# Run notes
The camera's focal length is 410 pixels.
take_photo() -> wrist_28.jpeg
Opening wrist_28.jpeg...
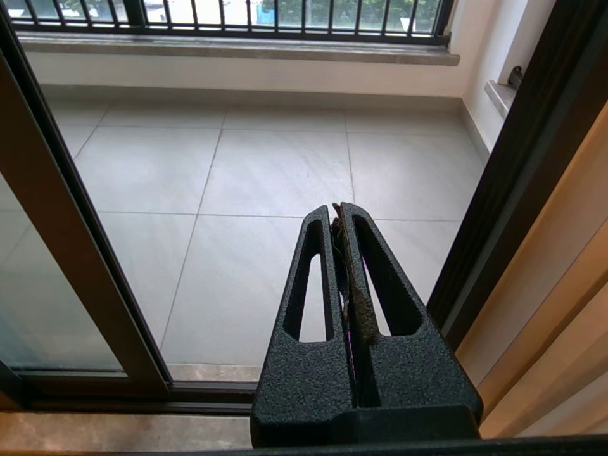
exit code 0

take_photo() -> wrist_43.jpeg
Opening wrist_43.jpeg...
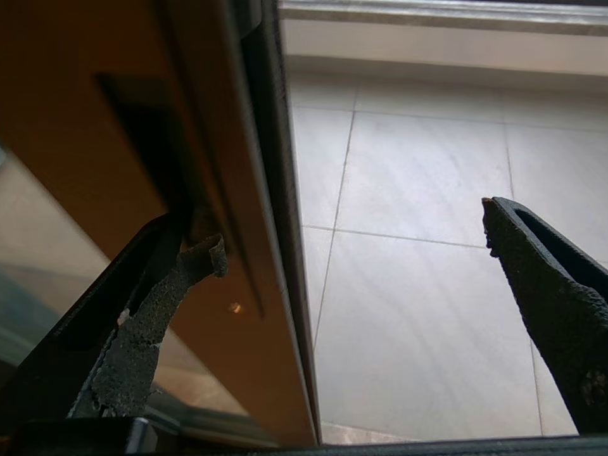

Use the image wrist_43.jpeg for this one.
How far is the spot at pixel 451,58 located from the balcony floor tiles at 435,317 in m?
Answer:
about 1.00 m
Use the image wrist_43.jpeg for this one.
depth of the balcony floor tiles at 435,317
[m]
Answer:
about 1.21 m
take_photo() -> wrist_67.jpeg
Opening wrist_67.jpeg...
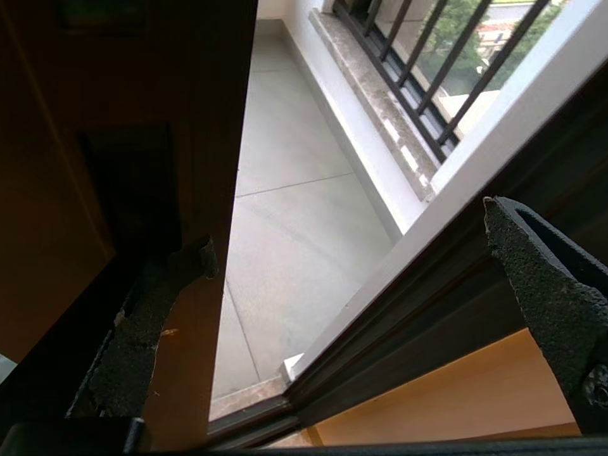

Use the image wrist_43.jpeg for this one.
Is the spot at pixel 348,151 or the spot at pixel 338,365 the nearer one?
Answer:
the spot at pixel 338,365
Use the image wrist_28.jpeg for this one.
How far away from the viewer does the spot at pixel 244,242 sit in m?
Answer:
about 1.45 m
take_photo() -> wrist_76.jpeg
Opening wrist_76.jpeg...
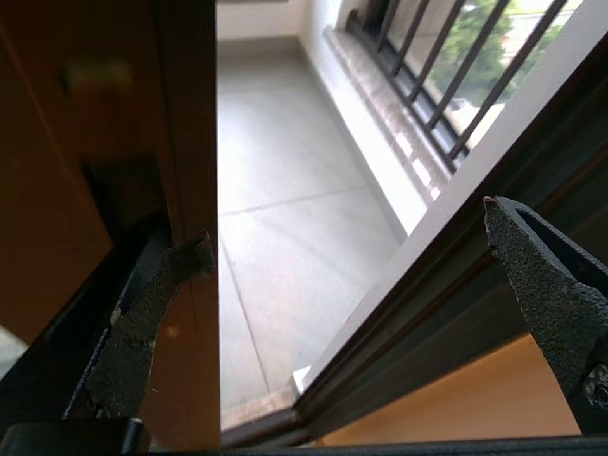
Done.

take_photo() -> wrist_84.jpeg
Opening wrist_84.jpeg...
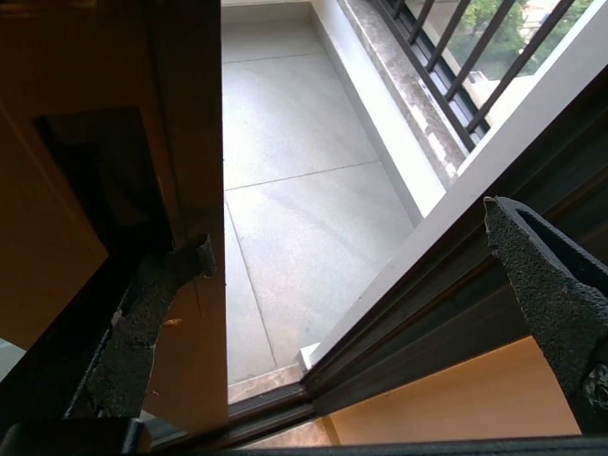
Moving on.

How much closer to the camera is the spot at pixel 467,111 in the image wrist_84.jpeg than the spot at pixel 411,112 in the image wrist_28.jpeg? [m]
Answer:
0.72 m
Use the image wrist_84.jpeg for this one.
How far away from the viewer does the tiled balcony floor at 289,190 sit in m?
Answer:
about 1.42 m
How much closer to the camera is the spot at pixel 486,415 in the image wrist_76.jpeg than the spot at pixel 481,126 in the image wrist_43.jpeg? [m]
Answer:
1.10 m
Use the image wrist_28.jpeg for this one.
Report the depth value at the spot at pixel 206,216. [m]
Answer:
about 1.52 m
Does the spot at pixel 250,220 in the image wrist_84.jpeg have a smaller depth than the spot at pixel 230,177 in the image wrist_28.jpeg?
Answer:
yes
